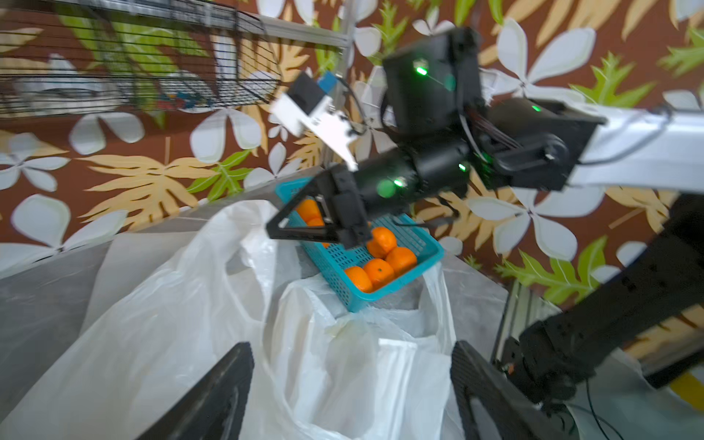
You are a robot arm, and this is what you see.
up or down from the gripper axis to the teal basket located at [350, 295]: down
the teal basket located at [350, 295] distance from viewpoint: 44.2 cm
